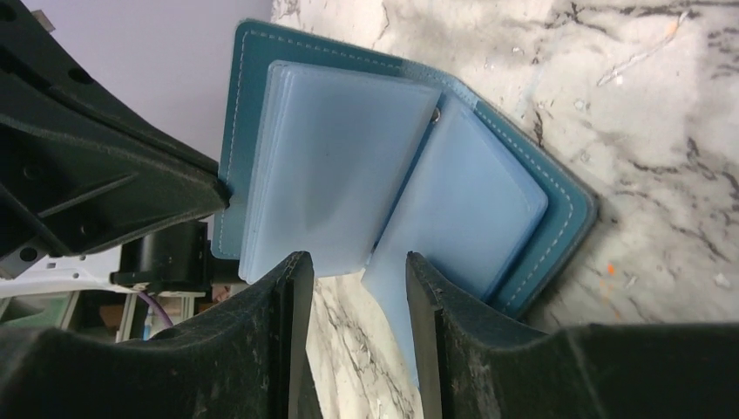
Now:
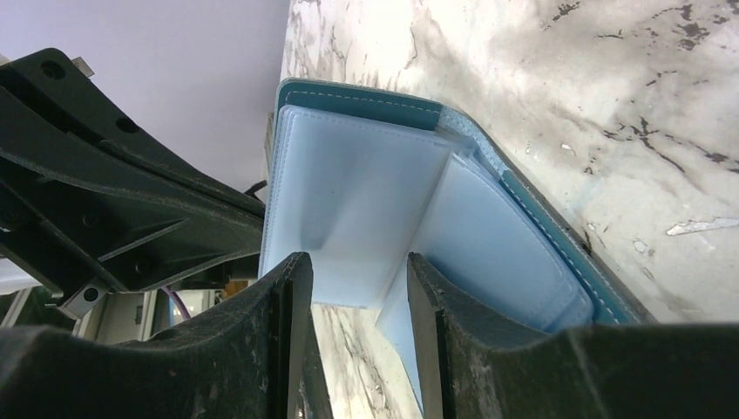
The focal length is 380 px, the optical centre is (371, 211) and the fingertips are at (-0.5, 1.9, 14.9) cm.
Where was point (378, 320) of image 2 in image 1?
[362, 279]
